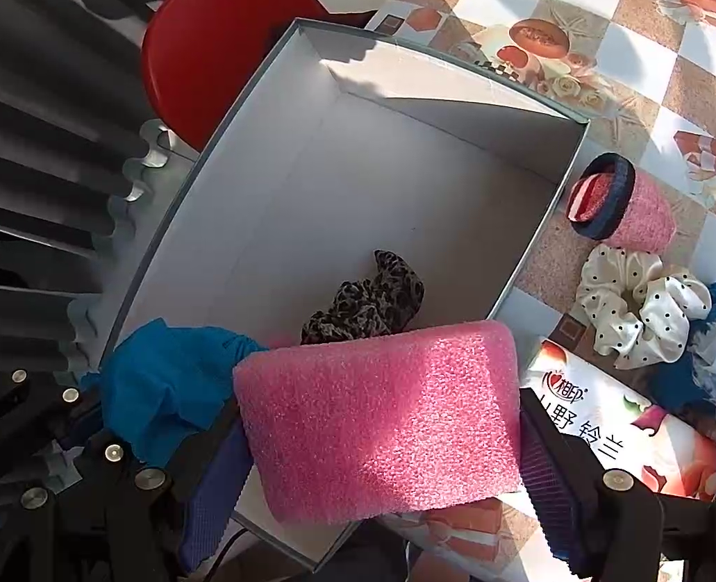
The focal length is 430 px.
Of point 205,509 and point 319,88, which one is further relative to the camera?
point 319,88

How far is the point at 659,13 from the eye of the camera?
0.819 feet

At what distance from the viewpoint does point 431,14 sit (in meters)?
0.321

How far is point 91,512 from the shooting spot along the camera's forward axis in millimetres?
68

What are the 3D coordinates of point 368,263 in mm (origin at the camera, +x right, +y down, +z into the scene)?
(8, -20, 313)

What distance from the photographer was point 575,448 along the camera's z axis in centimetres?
8.3

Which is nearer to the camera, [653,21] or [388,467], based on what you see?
[388,467]

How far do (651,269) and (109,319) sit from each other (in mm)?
1355

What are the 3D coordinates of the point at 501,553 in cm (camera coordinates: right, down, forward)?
(10.1, 19.1, 25.6)

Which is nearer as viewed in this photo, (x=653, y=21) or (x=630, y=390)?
(x=630, y=390)

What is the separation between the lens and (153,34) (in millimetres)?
467

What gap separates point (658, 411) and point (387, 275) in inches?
7.35

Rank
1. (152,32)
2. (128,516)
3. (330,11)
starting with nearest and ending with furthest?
(128,516) → (152,32) → (330,11)

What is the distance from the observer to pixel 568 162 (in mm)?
234

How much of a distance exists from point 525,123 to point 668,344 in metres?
0.158

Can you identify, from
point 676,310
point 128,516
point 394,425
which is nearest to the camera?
point 128,516

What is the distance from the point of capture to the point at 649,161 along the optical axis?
9.98 inches

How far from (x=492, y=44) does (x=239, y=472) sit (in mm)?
352

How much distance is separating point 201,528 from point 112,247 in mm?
1333

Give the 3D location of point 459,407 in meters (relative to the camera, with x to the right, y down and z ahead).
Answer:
(0.024, 0.028, 0.097)

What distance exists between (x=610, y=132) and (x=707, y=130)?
0.091m

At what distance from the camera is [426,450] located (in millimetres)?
99

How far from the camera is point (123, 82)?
89.9cm
